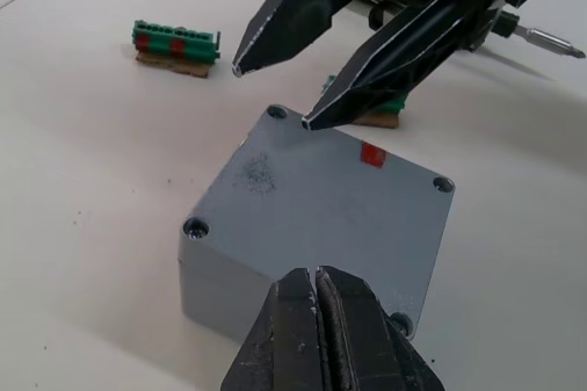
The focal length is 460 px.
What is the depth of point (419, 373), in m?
0.065
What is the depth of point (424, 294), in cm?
13.5
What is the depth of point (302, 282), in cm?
8.2
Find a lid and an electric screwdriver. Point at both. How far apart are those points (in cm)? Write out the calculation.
Lid: at (334, 201), depth ≈ 14.9 cm
Electric screwdriver: at (549, 43), depth ≈ 32.2 cm
Gap across the image ≈ 22.2 cm
Depth gap = 32.2 − 14.9 = 17.3 cm
Total distance = √(gap across the image² + depth gap²) = √(22.2² + 17.3²) = 28.1 cm
